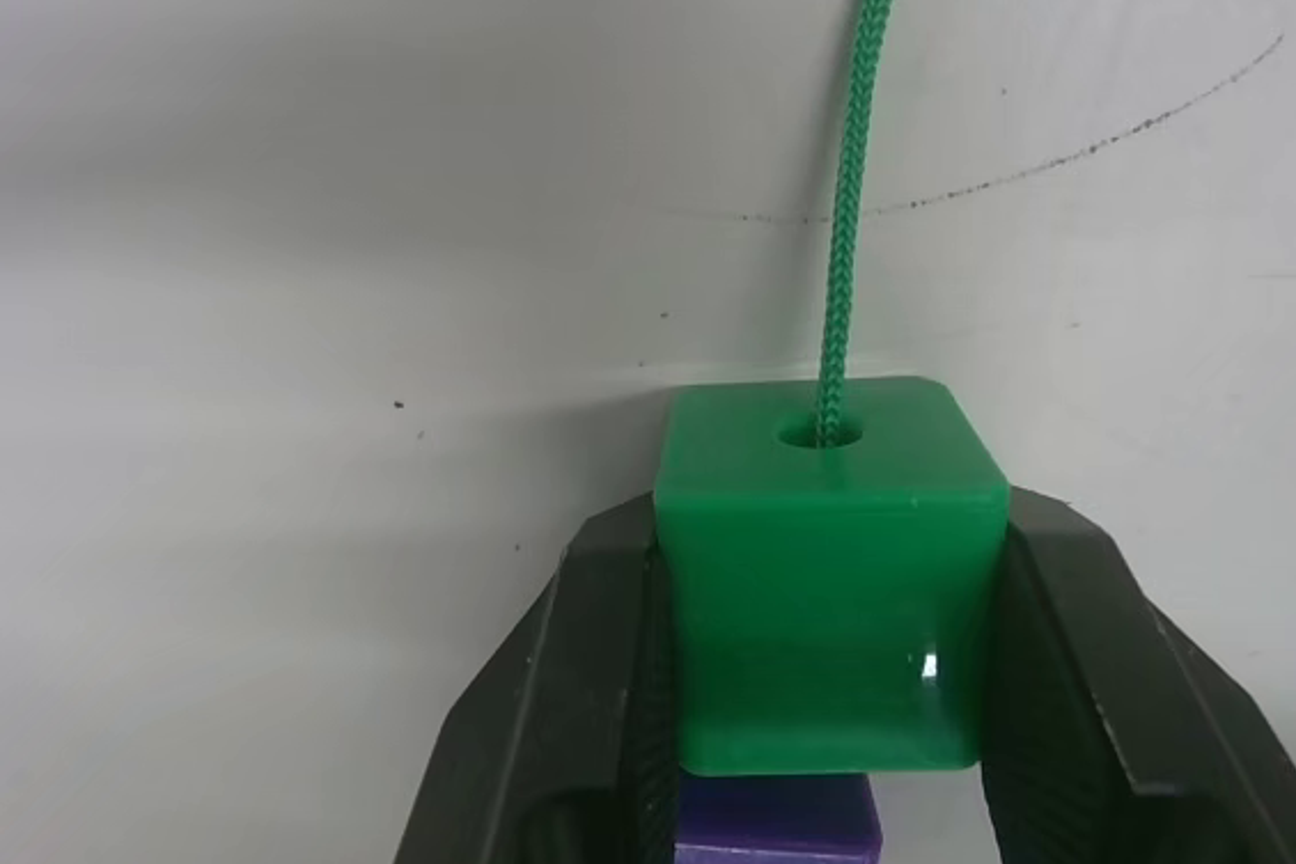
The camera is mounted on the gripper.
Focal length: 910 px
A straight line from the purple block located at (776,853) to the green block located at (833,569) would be 1.3 in long.
